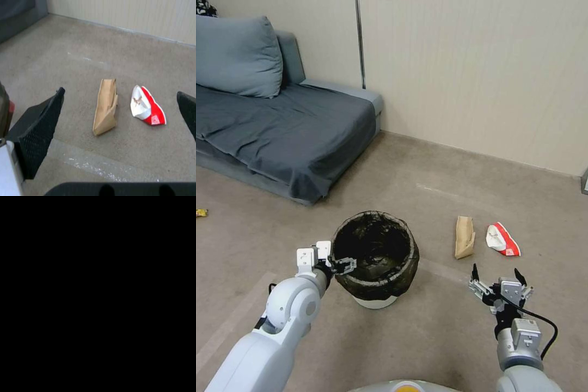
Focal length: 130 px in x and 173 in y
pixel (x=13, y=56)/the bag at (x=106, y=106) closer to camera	bag at (x=106, y=106)
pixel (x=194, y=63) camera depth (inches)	29.4
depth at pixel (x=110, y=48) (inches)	32.6
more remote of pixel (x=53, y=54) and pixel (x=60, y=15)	pixel (x=60, y=15)
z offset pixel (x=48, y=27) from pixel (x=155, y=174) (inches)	24.9
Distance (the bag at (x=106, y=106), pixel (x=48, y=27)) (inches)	30.3
